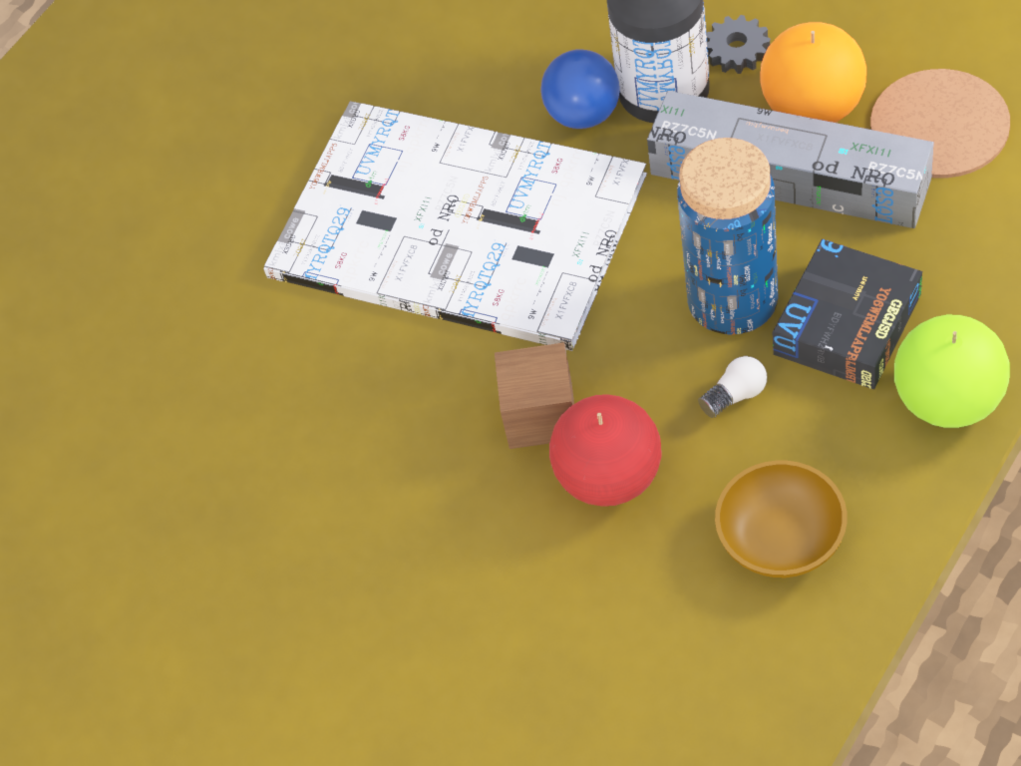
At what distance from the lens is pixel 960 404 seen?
1.32 meters

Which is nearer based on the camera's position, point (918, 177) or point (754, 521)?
point (754, 521)

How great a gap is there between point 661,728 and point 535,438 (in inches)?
8.65

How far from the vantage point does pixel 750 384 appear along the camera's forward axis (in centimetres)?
137.9

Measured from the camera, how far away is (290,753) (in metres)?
1.30

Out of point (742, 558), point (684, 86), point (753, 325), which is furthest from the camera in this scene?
point (684, 86)

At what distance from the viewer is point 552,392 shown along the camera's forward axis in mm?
1366

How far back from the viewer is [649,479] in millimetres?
1338

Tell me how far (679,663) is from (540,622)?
92mm

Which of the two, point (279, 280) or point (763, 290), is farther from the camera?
point (279, 280)

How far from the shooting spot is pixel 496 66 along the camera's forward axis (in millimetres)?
1587

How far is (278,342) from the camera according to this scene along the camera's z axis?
1473mm

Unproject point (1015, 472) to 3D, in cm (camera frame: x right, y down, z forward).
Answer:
(57.6, 10.2, 241.3)

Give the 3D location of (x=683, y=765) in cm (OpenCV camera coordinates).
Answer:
(10.3, 22.9, 126.4)

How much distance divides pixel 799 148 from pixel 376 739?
0.50 metres

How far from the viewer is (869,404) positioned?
1.39 meters

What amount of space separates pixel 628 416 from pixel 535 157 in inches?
10.62
